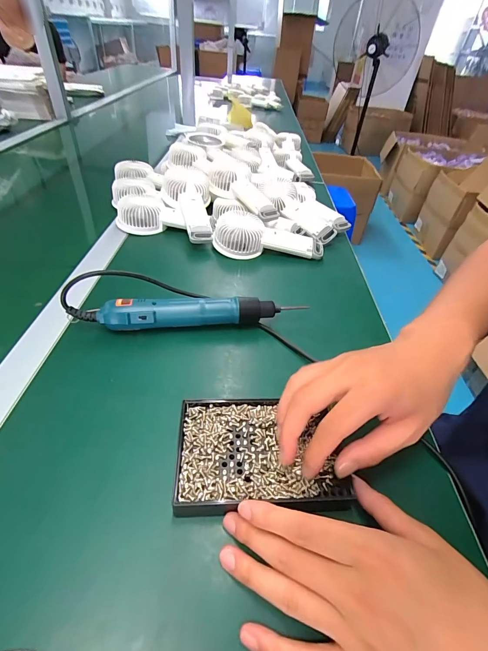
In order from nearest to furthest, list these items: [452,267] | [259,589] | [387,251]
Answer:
[259,589] → [452,267] → [387,251]

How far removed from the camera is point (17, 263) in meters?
1.19

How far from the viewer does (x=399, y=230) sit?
7.329ft

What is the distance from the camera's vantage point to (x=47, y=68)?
3.015ft

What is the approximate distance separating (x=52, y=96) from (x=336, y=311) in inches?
44.71

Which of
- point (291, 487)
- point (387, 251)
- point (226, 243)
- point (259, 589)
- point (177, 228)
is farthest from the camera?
point (387, 251)

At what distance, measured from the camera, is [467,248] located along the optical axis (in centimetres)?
173.1

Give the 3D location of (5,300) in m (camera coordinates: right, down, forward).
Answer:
(-0.932, -0.097, 1.221)

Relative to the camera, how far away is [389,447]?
9.01 inches

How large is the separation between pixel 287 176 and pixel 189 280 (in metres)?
0.43

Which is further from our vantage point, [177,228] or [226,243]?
[177,228]

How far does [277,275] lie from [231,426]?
0.28 m

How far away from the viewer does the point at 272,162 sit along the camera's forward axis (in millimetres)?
770

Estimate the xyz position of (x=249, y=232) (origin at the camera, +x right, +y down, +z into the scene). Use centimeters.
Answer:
(0.8, -14.9, 49.9)

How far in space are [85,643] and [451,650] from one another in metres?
0.20

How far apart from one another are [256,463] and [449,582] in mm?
136

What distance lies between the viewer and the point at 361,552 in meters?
0.18

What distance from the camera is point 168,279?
0.47 m

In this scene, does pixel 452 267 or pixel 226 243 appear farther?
pixel 452 267

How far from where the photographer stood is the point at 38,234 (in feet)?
3.92

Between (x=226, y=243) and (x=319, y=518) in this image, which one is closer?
(x=319, y=518)

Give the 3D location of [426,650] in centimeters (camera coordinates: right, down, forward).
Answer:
(9.3, 16.5, 16.0)

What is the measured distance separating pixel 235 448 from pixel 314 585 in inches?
4.15
